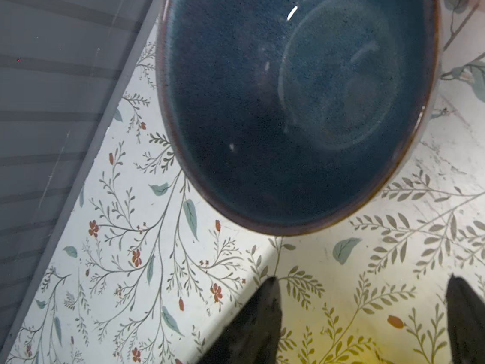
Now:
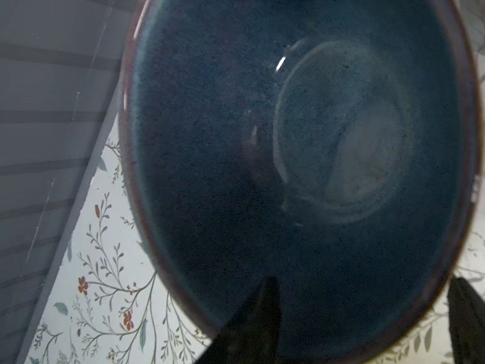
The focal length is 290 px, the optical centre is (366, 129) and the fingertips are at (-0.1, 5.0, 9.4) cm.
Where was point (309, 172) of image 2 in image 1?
[310, 112]
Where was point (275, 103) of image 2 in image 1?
[282, 53]
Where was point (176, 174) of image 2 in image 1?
[199, 100]
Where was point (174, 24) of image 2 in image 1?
out of view
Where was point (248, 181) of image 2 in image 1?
[257, 117]
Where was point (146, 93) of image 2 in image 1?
[179, 29]
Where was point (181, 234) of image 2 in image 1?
[203, 147]
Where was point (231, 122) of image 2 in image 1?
[245, 65]
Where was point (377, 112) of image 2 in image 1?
[369, 59]
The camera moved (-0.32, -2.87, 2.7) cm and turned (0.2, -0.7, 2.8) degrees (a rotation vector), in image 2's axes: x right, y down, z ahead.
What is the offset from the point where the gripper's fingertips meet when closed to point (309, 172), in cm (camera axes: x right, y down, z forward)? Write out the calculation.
In image 1: (310, 112)
Lens distortion: small
Without the rotation = (310, 112) rotated by (-0.2, 0.7, -2.8) degrees = (313, 116)
Shift in y = 116 − 172 = -56 px
Pixels from centre = 116 − 129 = -13 px
Depth = (focal length × move down − pixels from centre × move ahead) ÷ shift = (290 × (-2.87) − (-13) × 2.7) ÷ (-56) = (-832.3 − (-35.1)) ÷ (-56) = -797.2 ÷ (-56) = 14.2 cm
Right of the camera = (x − centre x) × depth ÷ focal length = (309 − 366) × 14.2 ÷ 290 = -2.8 cm
Down from the camera = (y − centre y) × depth ÷ focal length = (172 − 129) × 14.2 ÷ 290 = 2.1 cm
From the fingertips = (right, down, depth) − fingertips = (-2.8, 2.1, 14.2) − (-0.1, 5.0, 9.4) = (-2.7, -2.9, 4.8) cm
Between the fingers? no
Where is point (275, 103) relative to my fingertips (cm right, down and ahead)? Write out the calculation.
In image 1: (282, 53)
Lens distortion: small, but non-square pixels can throw off triangulation
Estimated depth ≈ 15.3 cm
Right of the camera = (x − centre x) × depth ÷ focal length = (275 − 366) × 15.3 ÷ 290 = -4.8 cm
Down from the camera = (y − centre y) × depth ÷ focal length = (103 − 129) × 15.3 ÷ 290 = -1.4 cm
From the fingertips = (right, down, depth) − fingertips = (-4.8, -1.4, 15.3) − (-0.1, 5.0, 9.4) = (-4.7, -6.4, 5.9) cm
Between the fingers? no
